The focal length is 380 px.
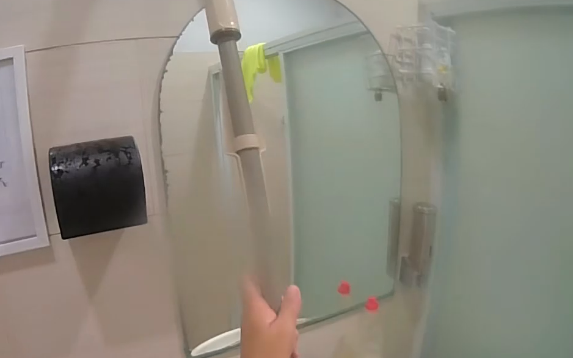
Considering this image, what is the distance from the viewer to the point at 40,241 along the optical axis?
49.2cm

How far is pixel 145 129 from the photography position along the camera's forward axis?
22.78 inches

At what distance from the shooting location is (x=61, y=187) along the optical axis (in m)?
0.415

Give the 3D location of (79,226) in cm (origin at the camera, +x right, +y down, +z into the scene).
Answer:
(-26.4, 5.5, 43.0)

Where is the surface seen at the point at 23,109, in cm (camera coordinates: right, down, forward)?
(-38.7, -12.7, 46.7)

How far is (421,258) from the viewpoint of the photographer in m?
0.931

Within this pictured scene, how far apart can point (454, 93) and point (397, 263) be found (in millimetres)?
469

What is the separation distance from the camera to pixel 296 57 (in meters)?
1.435

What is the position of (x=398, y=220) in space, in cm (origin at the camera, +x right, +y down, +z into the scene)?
(29.2, 9.8, 94.6)

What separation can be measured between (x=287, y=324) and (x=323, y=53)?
3.422ft

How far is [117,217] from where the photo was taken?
452mm

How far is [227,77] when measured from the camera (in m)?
0.413

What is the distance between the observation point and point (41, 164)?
490 mm

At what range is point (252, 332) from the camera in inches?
13.61
